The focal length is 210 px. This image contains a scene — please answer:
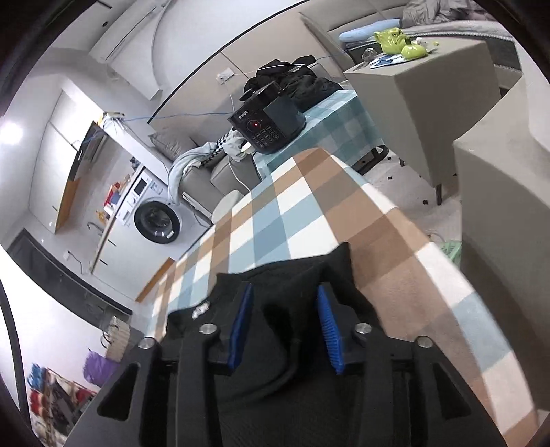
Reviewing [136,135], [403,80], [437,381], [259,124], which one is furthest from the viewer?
[136,135]

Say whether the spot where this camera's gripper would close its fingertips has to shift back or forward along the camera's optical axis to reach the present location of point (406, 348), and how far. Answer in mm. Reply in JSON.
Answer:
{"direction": "back", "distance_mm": 63}

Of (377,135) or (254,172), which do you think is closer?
(377,135)

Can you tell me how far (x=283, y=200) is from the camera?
15.64 inches

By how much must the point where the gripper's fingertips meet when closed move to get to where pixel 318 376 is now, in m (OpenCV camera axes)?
(0.028, 0.078, 0.017)

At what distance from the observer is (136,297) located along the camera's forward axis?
2.353 metres

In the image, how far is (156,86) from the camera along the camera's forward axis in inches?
57.04

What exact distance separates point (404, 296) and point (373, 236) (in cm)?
8.1

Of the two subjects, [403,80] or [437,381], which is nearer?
[437,381]

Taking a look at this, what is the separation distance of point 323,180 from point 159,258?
7.474 feet

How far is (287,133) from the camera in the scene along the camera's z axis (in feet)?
2.600

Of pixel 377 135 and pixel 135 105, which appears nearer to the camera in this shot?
pixel 377 135

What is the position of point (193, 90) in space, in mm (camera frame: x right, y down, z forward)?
(-912, -1487, 1628)

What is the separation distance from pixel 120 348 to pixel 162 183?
1394 millimetres

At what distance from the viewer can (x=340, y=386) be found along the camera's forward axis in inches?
5.15

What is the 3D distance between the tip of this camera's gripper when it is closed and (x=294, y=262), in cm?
13.1

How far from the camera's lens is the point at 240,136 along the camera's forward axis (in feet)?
4.234

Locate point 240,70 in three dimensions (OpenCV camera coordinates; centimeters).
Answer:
(-43.1, -168.3, 161.7)

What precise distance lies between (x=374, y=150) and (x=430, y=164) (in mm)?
466

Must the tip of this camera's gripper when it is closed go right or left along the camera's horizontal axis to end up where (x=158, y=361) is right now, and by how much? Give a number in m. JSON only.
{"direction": "left", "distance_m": 0.049}

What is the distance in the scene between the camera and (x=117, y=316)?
211.3cm

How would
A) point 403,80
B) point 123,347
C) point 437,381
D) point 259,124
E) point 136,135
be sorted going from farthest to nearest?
point 136,135 → point 123,347 → point 259,124 → point 403,80 → point 437,381

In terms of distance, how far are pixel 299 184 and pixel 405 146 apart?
42.6cm

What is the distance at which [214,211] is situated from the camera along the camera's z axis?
1.509 metres

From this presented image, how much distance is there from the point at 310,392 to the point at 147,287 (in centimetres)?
284.9

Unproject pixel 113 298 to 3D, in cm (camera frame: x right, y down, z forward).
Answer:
(-232.3, 83.7, 211.2)

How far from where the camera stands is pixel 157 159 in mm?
1475
